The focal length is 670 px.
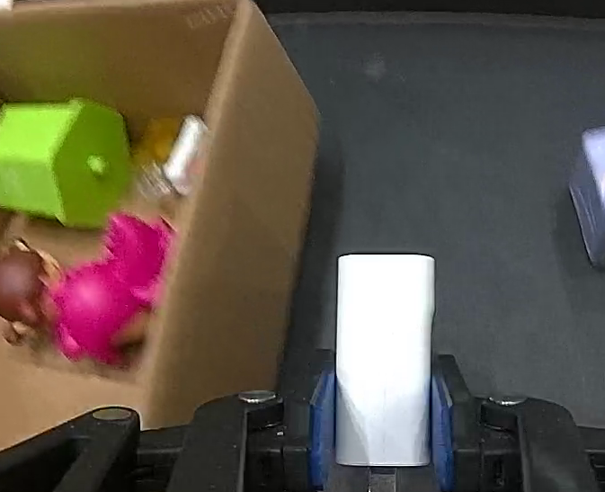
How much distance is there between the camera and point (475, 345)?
0.250 meters

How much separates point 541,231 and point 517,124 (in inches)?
2.04

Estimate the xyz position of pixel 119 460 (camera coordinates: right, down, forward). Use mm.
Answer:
(-25, 29, 85)

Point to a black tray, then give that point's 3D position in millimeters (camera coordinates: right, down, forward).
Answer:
(502, 118), at (87, -56, 283)

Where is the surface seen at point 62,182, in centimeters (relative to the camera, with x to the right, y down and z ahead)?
(-9.7, -2.4, 25.8)

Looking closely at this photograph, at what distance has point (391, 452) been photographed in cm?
12.3

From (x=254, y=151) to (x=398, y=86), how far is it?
11.7 centimetres

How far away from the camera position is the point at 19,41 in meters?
0.255

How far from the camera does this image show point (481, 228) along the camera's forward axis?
267 millimetres

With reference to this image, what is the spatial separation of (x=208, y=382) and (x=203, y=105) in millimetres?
126

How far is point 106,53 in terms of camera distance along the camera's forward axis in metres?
0.251

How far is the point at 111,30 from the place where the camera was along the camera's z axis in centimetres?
24.0

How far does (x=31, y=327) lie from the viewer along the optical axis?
0.258 metres

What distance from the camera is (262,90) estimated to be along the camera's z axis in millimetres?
212

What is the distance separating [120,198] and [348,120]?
0.357ft

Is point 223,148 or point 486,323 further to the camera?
point 486,323

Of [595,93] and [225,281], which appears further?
[595,93]

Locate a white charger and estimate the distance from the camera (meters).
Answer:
(385, 352), 0.129 meters

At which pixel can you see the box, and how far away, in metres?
(241,190), 0.204 metres

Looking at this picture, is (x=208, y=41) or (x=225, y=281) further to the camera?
(x=208, y=41)
